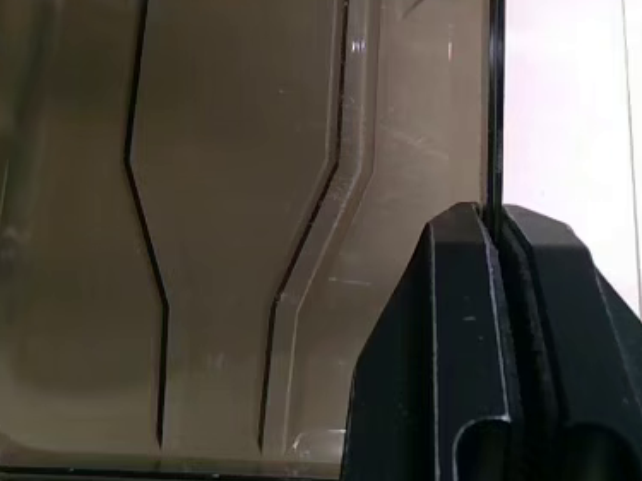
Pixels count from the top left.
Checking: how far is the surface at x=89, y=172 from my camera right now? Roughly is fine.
The distance from the camera to the surface at x=89, y=172 is 5in.
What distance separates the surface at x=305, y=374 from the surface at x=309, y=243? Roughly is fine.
The straight-line distance between the surface at x=305, y=374 and the surface at x=309, y=243 is 1in.
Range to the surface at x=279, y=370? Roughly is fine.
The estimated depth of the surface at x=279, y=370 from the camera is 5in.
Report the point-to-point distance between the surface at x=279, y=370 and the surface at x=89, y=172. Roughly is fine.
Taking depth into account, the surface at x=279, y=370 and the surface at x=89, y=172 are 2in apart.
